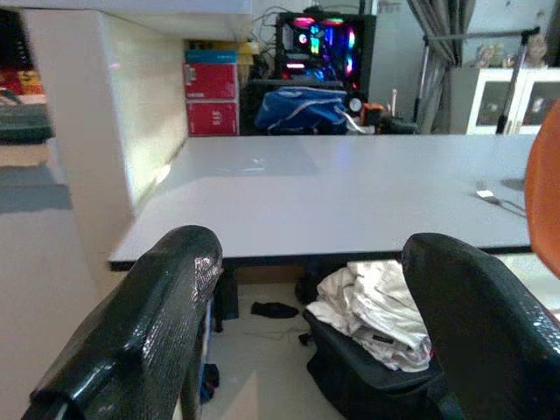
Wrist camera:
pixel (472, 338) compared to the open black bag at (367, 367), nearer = pixel (472, 338)
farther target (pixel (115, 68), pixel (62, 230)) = pixel (62, 230)
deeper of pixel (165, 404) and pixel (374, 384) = pixel (374, 384)
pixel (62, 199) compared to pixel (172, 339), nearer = pixel (172, 339)
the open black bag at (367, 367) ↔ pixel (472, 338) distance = 93 centimeters
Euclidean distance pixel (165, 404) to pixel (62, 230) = 58 centimeters
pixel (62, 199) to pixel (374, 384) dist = 78 centimeters
